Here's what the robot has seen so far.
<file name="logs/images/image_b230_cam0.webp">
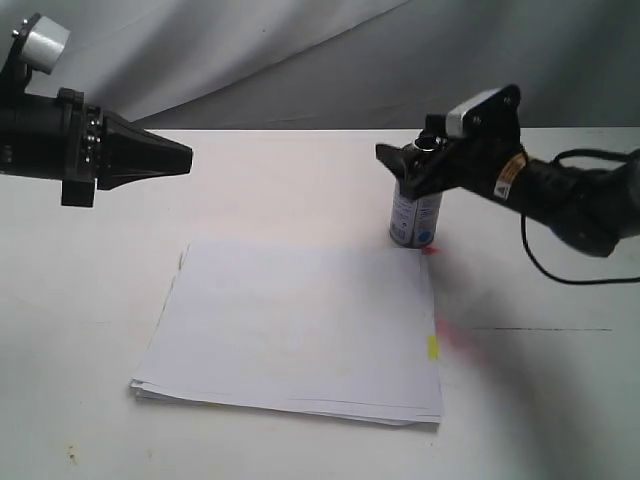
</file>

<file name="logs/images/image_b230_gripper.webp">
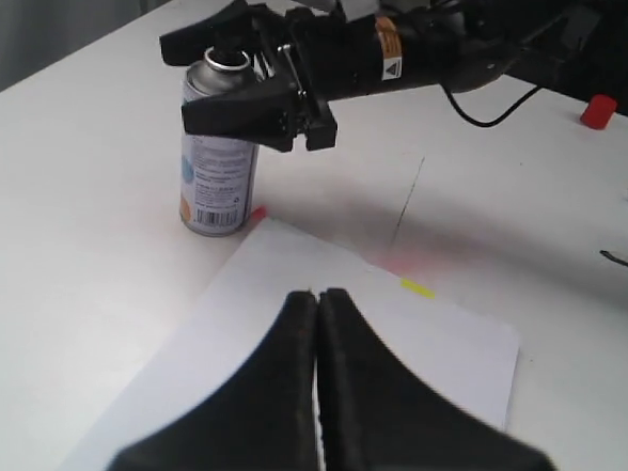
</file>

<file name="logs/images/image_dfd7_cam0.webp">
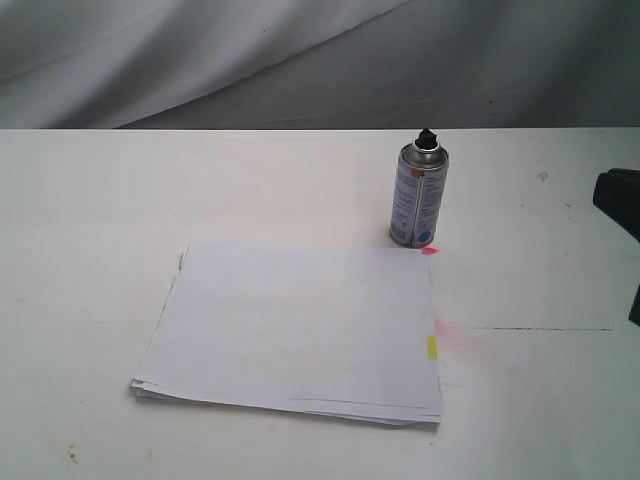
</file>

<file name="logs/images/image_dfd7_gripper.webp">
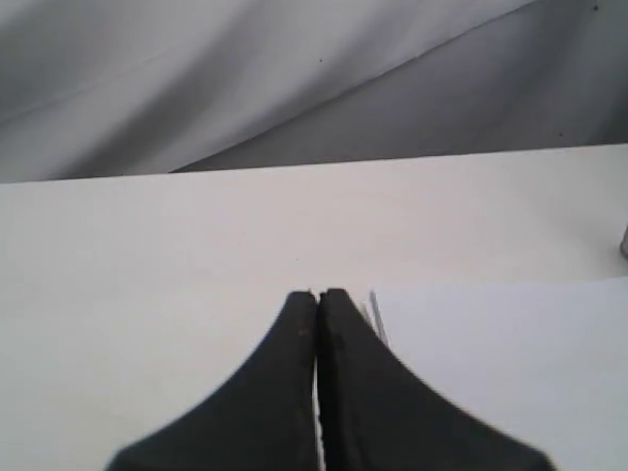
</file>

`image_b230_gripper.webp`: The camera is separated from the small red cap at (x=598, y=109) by 71.4 centimeters.
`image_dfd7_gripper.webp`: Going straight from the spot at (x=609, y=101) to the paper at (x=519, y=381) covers 86.6 centimeters.
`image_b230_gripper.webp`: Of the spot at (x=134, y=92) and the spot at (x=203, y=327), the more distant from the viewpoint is the spot at (x=134, y=92).
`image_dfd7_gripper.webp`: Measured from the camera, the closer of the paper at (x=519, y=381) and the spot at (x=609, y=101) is the paper at (x=519, y=381).
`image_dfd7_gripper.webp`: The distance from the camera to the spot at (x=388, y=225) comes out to 57.1 centimeters.
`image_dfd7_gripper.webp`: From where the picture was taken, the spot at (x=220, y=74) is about 81.1 centimeters away.
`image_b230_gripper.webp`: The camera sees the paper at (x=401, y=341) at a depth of 40.5 centimeters.
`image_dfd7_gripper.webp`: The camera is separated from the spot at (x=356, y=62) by 88.1 centimeters.
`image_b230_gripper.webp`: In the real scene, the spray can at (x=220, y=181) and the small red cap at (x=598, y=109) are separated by 57.2 centimeters, point to point.
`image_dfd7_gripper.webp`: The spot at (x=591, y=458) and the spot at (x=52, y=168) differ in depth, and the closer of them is the spot at (x=591, y=458).
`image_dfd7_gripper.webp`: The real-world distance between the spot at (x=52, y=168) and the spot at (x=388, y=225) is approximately 57.6 centimeters.
